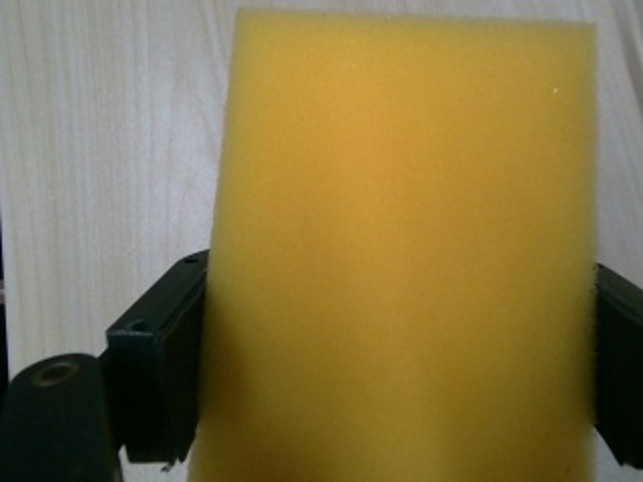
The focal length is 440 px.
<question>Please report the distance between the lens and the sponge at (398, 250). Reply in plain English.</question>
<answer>The distance between the lens and the sponge at (398, 250) is 7.3 cm.</answer>
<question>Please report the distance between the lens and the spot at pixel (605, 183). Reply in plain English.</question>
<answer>The distance between the lens and the spot at pixel (605, 183) is 13.4 cm.</answer>
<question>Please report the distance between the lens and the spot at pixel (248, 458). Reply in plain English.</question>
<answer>The distance between the lens and the spot at pixel (248, 458) is 7.3 cm.</answer>
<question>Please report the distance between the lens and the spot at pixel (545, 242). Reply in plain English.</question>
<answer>The distance between the lens and the spot at pixel (545, 242) is 7.2 cm.</answer>
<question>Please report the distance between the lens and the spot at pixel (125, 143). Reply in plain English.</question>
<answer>The distance between the lens and the spot at pixel (125, 143) is 15.4 cm.</answer>
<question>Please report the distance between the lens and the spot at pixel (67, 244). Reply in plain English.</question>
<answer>The distance between the lens and the spot at pixel (67, 244) is 15.1 cm.</answer>
